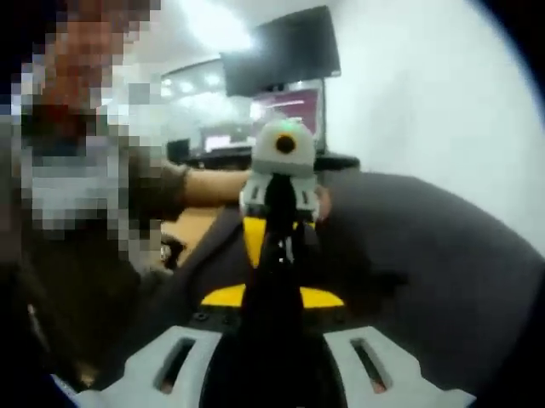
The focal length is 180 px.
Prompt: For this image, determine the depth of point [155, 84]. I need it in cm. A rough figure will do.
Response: 203 centimetres

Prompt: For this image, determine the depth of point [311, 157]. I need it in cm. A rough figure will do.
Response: 21 centimetres

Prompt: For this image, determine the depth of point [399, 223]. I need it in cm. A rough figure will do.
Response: 23 centimetres

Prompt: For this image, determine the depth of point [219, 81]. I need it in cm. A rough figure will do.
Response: 219 centimetres

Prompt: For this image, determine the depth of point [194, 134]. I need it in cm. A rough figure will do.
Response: 245 centimetres

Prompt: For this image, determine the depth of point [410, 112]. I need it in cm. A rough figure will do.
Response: 56 centimetres

